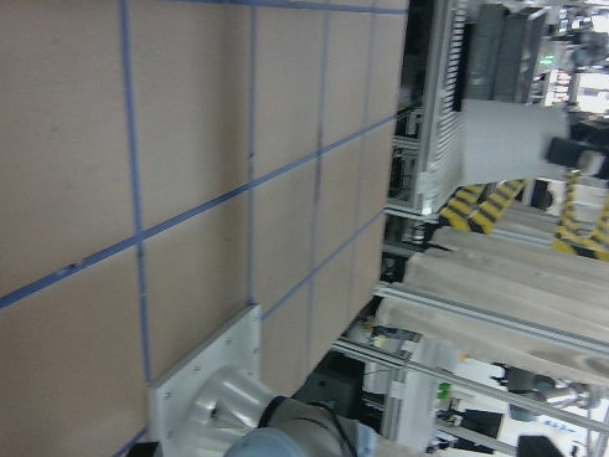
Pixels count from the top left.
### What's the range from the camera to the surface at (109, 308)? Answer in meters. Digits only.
0.587

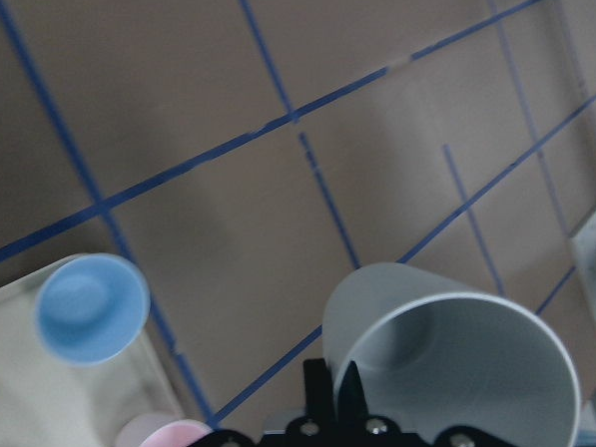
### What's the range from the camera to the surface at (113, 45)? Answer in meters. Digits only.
0.446

